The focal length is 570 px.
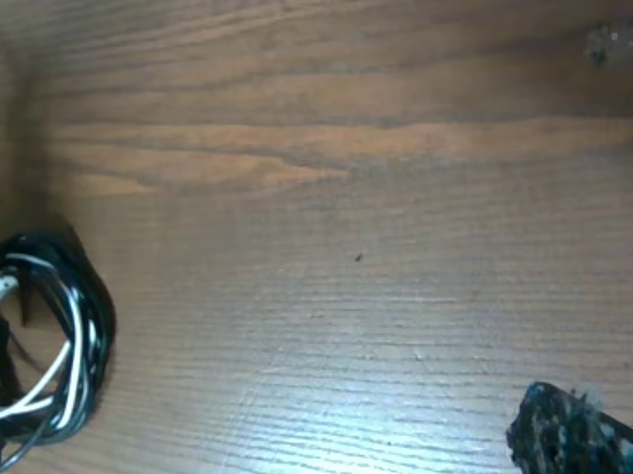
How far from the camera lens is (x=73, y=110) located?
0.317 metres

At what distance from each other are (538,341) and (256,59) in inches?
7.16

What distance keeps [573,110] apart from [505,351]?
10.0cm

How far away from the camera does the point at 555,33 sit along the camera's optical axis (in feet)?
0.794

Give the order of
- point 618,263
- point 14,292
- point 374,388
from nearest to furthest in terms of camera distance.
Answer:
point 618,263, point 374,388, point 14,292

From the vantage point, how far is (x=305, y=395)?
26.6 centimetres

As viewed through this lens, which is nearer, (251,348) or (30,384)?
(251,348)

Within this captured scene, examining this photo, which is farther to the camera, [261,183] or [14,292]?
[14,292]

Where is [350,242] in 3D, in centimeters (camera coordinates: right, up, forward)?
(1.5, -0.3, 26.3)

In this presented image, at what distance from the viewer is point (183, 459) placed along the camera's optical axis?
0.283 metres

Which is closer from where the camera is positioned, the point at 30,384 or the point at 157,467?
the point at 157,467

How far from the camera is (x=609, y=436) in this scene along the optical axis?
0.081 m

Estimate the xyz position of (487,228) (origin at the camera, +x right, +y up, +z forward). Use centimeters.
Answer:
(7.0, 0.3, 24.6)

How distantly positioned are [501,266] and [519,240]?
1.3cm

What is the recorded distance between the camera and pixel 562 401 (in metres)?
0.093

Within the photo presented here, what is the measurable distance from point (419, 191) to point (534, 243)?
0.050 metres

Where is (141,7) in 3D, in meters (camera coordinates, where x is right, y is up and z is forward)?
(-0.098, 0.128, 0.306)

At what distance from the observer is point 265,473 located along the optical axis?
270 mm

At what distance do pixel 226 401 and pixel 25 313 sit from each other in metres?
0.143

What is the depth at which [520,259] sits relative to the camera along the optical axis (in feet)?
0.792

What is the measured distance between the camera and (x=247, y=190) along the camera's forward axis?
280mm

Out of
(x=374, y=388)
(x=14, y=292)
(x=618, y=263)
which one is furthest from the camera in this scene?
(x=14, y=292)
